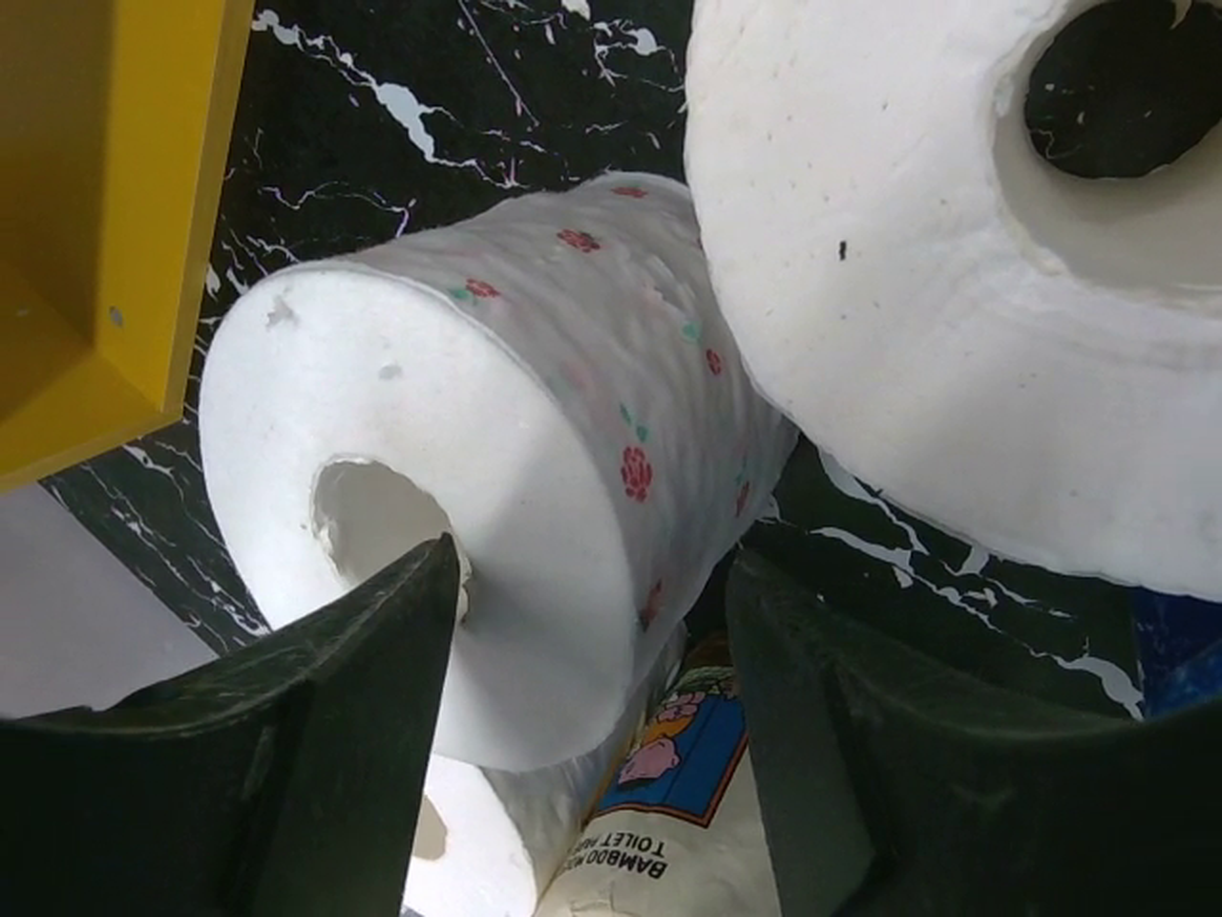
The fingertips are 9cm off the counter.
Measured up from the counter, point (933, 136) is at 10cm.
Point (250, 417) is 11cm above the counter.
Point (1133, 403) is 10cm above the counter.
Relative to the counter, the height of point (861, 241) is 10cm.
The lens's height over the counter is 20cm.
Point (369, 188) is 0cm above the counter.
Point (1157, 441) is 10cm above the counter.
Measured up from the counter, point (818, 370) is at 10cm.
